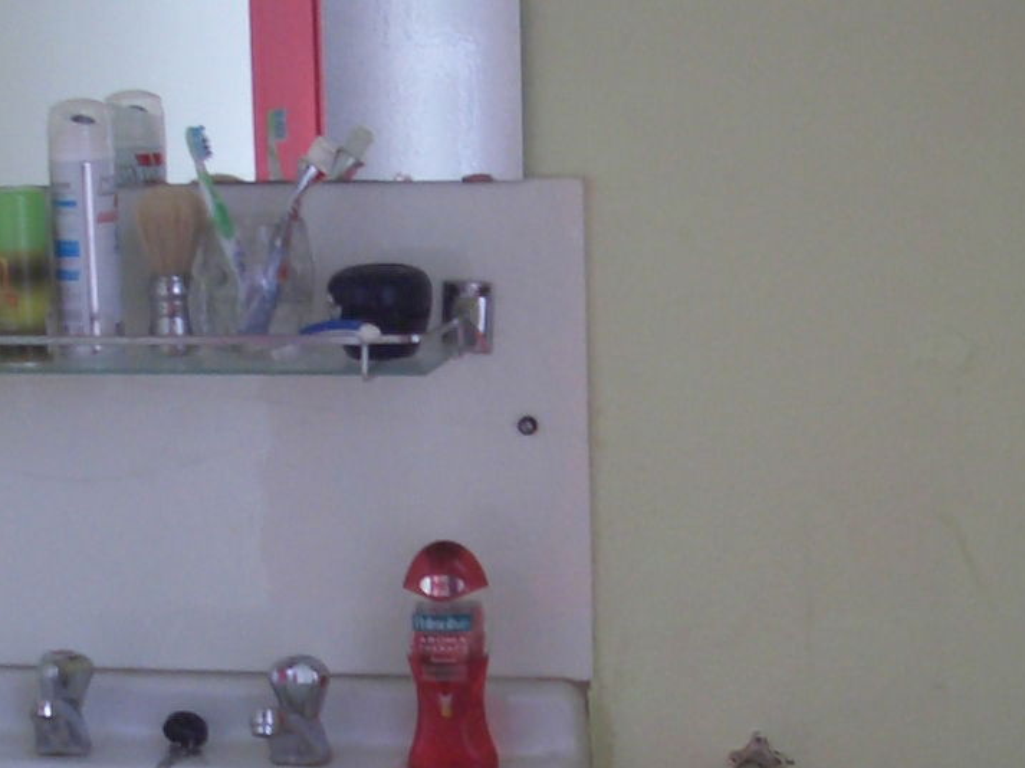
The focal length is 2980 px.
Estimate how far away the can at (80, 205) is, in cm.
244.9
